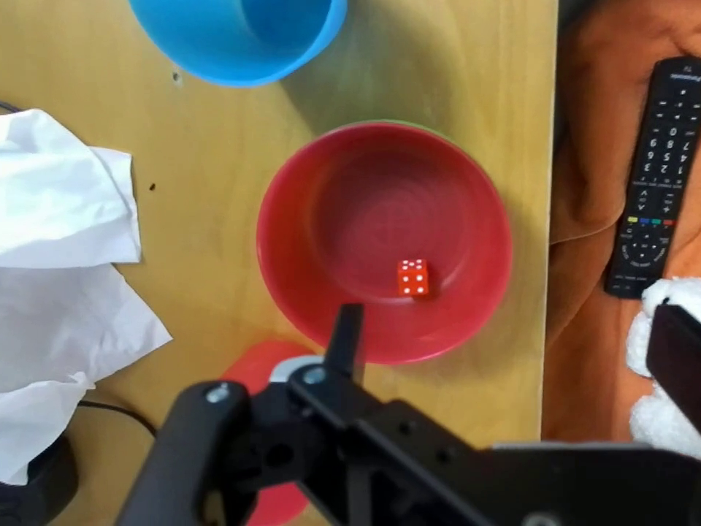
1. is the remote thinner than 5 inches across
Return a boolean.
True
2. Distance, the remote at (662, 175) to the red bowl at (443, 329)? In inches, please.
11.8 inches
3. How long is the remote please? In inches, please.
8.4 inches
4. Identify the one closer to the camera: the remote or the red bowl.
The red bowl
